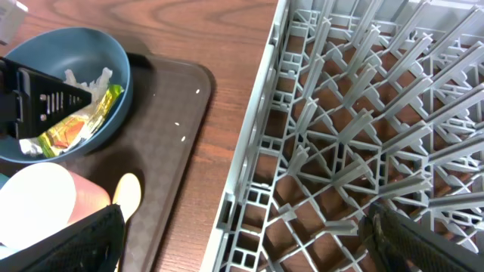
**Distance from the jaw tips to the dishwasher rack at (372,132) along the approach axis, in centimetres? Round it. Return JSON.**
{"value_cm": 20}

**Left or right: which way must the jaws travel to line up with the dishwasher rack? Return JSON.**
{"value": "right"}

